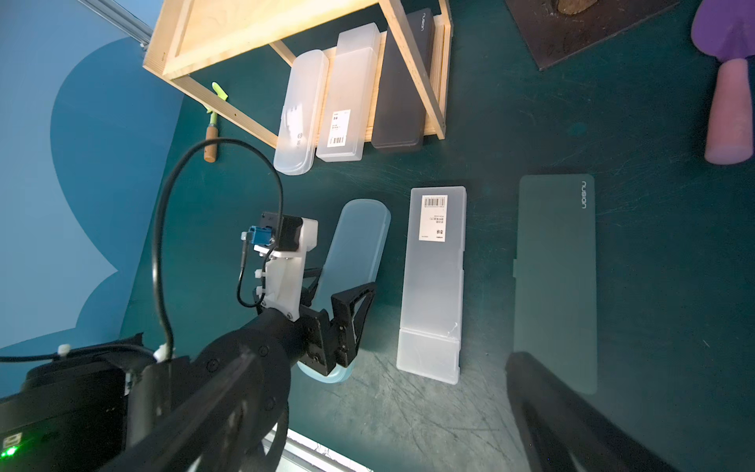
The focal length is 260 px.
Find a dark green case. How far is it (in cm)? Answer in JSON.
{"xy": [554, 262], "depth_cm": 27.5}
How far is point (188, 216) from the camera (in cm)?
60.9
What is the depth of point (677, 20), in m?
0.290
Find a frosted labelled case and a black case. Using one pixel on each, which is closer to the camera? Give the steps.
Frosted labelled case: pixel (433, 271), depth ≈ 32.4 cm
Black case: pixel (399, 110), depth ≈ 36.9 cm
Depths: 32.4 < 36.9
Closer: frosted labelled case
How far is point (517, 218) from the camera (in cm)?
31.8
